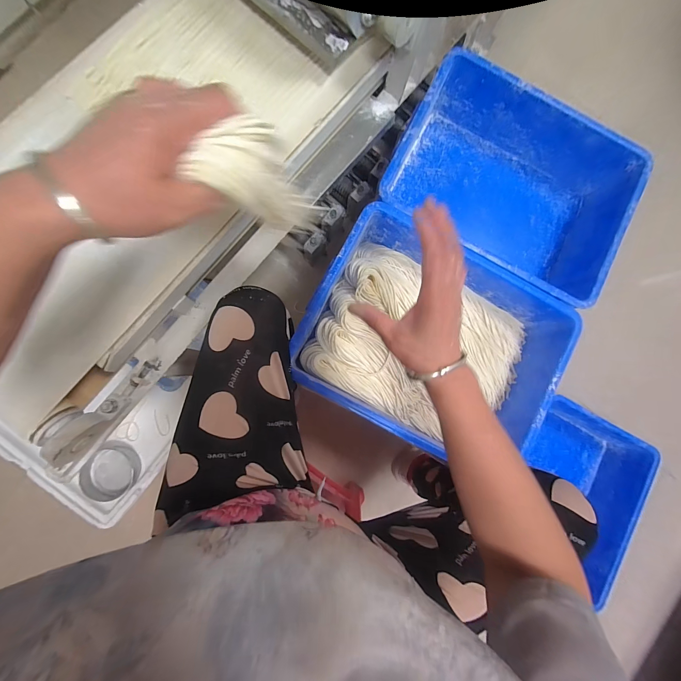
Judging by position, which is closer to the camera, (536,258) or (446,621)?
(446,621)

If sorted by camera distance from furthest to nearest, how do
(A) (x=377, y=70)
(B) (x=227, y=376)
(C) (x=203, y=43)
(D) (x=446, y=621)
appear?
(A) (x=377, y=70) > (C) (x=203, y=43) > (B) (x=227, y=376) > (D) (x=446, y=621)

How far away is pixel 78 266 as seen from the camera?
41.7 centimetres

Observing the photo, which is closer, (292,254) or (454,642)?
(454,642)

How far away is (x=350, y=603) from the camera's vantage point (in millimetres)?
182

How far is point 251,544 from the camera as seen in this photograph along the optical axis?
0.186 m

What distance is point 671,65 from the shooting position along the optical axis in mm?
982

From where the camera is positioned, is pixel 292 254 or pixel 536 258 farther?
pixel 292 254

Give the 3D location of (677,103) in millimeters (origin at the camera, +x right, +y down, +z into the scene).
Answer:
(1160, -817, 1049)

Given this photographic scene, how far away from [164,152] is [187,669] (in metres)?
0.268

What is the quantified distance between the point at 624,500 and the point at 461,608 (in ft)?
2.431

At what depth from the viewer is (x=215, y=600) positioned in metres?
0.161

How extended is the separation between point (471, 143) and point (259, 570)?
0.828 meters

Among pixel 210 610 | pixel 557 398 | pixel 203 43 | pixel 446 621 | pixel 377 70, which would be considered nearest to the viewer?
pixel 210 610

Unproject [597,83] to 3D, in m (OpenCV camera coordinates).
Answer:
(0.892, -0.892, 1.059)

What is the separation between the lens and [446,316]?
276 millimetres

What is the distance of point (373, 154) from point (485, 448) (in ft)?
2.566

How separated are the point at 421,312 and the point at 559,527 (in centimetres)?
23.6

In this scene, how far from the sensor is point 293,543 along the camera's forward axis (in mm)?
196

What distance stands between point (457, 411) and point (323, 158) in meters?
0.481

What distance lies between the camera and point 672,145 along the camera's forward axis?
3.736 ft

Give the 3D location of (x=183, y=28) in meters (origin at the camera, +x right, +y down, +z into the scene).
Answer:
(-0.237, -0.470, 0.459)

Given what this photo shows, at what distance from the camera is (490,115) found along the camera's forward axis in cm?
62.1
